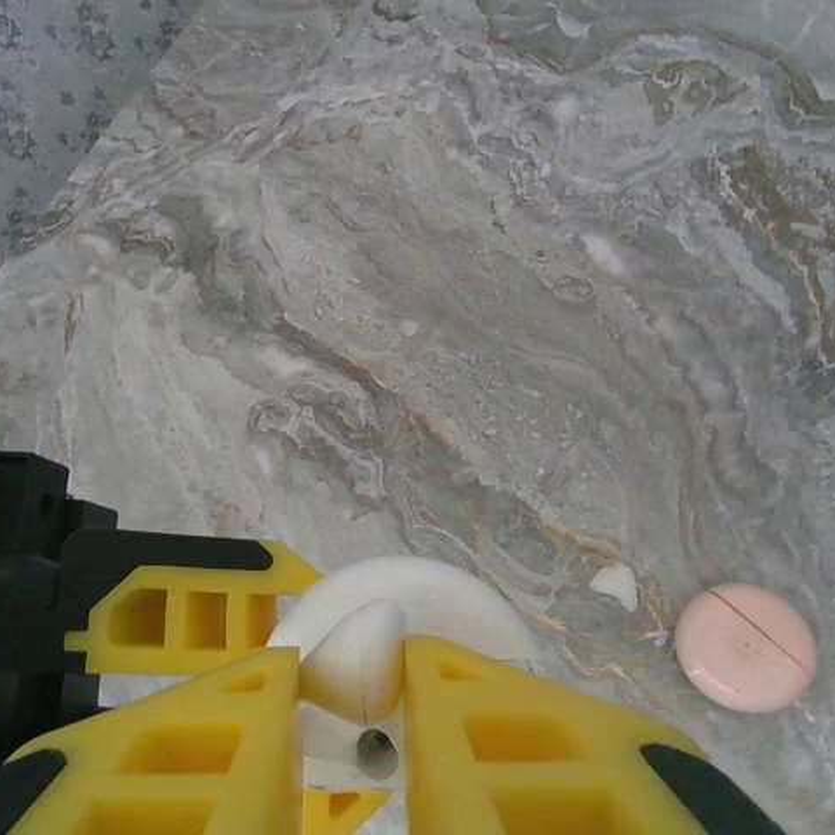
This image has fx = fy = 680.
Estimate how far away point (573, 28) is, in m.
0.441
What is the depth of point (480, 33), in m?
0.469
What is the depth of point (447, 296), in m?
0.399
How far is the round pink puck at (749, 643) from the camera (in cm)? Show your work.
Actual size ≈ 4.9 cm
Edges: (702, 691), (789, 604)
Size in the image = √((789 − 702)² + (691 − 604)²) = 123 px
Depth = focal length × actual size / size in the image = 680 × 4.9 / 123 = 27.1 cm
